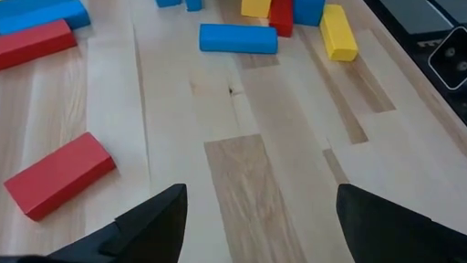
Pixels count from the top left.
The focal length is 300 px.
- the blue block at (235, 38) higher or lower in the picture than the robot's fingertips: higher
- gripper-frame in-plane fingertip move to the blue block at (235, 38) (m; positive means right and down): (-0.012, -0.056)
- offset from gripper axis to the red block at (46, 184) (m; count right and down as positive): (-0.132, 0.032)
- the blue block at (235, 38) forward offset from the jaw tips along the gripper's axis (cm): 20.1
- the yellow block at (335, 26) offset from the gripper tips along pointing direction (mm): 227
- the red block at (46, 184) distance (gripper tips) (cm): 15.4
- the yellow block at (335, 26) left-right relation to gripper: right
